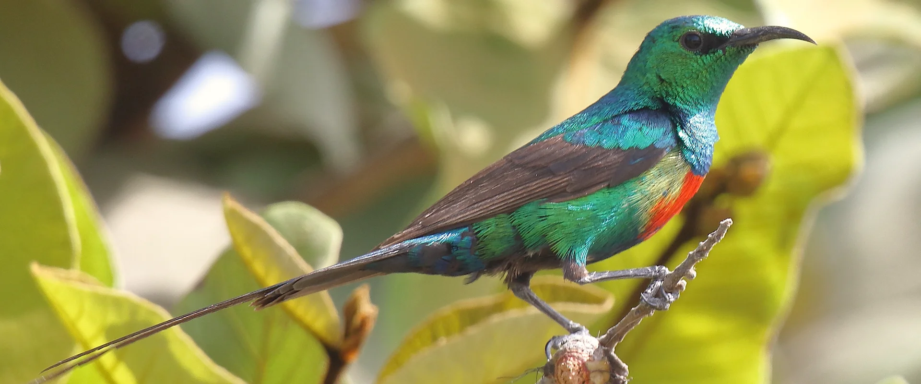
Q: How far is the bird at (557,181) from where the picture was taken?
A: I'd estimate 25.5 cm.
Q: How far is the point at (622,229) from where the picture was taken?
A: I'd estimate 25.1 cm.
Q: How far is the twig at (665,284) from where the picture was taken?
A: I'd estimate 23.4 cm.
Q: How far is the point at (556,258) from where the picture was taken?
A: I'd estimate 25.4 cm.
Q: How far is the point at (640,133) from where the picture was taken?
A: I'd estimate 25.7 cm.
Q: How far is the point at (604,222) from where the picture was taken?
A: I'd estimate 25.1 cm.
